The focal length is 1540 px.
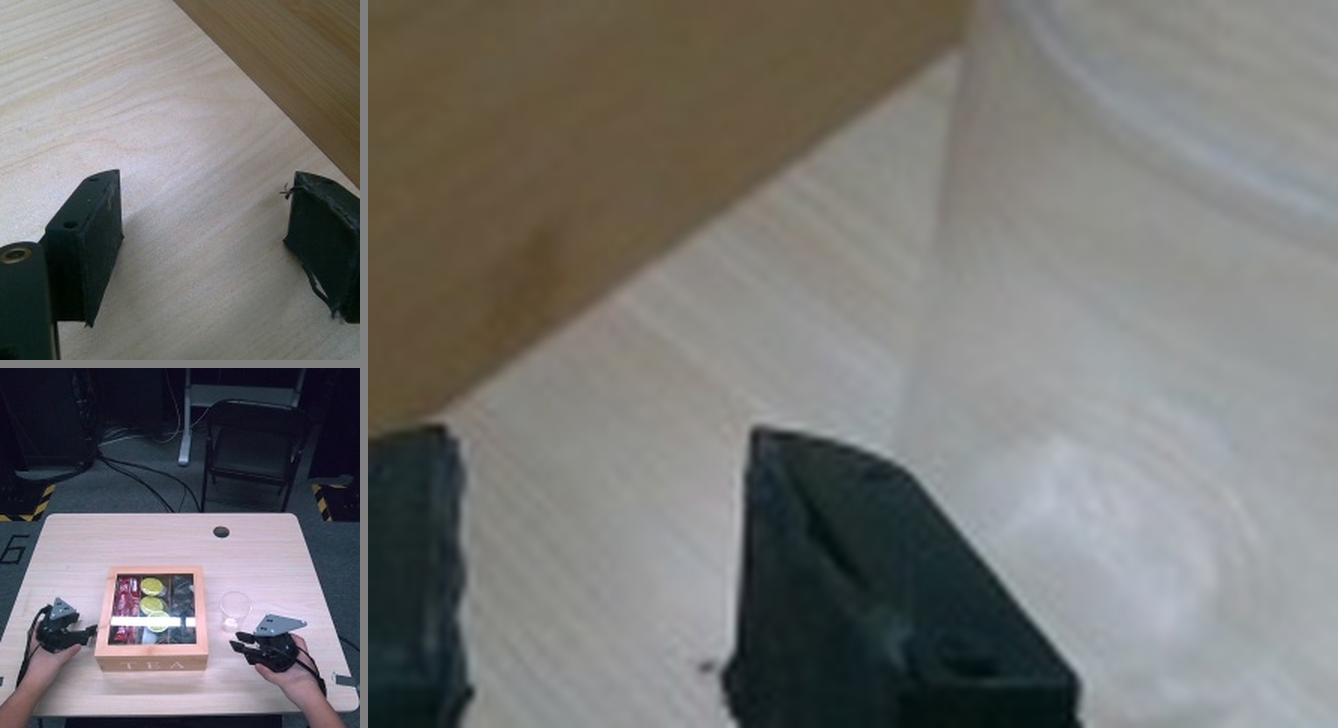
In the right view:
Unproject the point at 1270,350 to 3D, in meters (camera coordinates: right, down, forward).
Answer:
(0.031, -0.001, 0.133)

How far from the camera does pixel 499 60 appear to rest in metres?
0.162

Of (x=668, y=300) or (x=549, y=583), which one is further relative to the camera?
(x=668, y=300)

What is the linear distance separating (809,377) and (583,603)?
0.047m

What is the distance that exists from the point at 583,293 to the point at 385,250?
45 millimetres

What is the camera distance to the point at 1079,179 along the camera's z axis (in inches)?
4.97

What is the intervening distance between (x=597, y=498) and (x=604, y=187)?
0.040 meters

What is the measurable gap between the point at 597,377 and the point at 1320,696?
96 mm

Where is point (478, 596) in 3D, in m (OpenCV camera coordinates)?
(-0.046, 0.029, 0.183)

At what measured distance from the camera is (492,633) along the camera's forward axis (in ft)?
0.593

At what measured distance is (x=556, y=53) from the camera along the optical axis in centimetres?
16.9

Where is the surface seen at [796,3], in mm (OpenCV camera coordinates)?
(-8, -47, 206)

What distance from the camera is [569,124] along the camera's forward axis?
18.0cm

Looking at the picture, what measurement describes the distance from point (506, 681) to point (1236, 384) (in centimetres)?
8.9

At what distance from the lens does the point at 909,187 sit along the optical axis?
23.8 centimetres

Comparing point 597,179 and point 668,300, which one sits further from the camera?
point 668,300

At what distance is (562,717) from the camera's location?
0.176 meters

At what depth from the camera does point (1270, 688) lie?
0.196 m

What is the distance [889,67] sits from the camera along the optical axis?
0.241m
